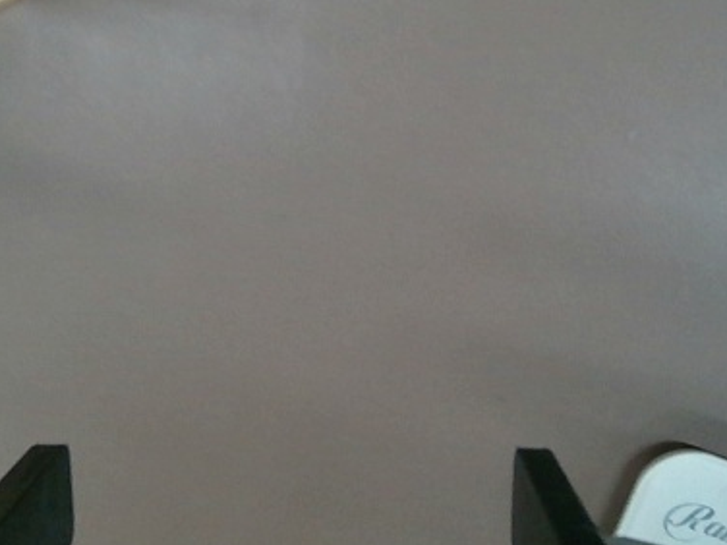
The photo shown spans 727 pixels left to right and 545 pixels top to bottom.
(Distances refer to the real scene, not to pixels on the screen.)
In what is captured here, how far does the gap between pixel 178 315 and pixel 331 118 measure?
0.534 ft

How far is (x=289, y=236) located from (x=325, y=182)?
0.042 meters

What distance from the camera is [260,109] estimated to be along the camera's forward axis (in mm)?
464

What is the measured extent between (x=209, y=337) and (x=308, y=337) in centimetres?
6.5

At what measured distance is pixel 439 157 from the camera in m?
0.463

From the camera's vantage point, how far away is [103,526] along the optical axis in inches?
20.56

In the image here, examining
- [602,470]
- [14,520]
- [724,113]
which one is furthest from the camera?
[602,470]

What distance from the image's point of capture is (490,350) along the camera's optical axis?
48.4 cm

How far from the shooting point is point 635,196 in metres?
0.461

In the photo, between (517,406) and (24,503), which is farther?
(517,406)

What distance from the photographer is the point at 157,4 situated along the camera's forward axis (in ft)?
1.494

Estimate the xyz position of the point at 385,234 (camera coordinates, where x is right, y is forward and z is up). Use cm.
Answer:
(1.4, 47.4, 2.5)

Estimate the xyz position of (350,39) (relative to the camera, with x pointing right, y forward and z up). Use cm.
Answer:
(-0.8, 45.3, 14.4)

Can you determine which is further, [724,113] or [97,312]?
[97,312]

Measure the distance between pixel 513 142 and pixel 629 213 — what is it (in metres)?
0.083

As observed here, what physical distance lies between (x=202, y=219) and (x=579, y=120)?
0.244m

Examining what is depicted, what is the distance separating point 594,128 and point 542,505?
36.3 centimetres

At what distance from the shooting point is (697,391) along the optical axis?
0.481 meters

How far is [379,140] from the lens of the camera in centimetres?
46.3

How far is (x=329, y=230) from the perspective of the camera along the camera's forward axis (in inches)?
18.73

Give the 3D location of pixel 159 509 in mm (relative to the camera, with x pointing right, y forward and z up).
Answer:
(-138, 517, -159)

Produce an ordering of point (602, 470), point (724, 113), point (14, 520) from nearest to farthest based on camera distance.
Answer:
1. point (14, 520)
2. point (724, 113)
3. point (602, 470)
